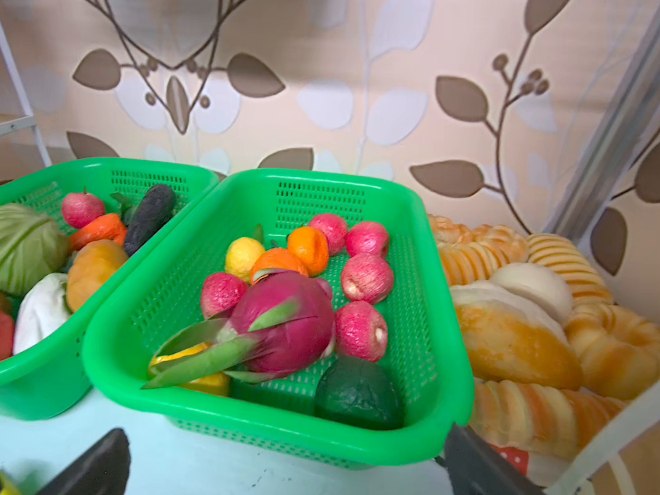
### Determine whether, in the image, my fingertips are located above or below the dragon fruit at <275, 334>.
below

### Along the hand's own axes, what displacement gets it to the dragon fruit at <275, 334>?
left by 0.8 centimeters, then down by 6.8 centimeters, then forward by 13.5 centimeters

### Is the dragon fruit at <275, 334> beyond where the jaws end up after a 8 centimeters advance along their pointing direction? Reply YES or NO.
YES

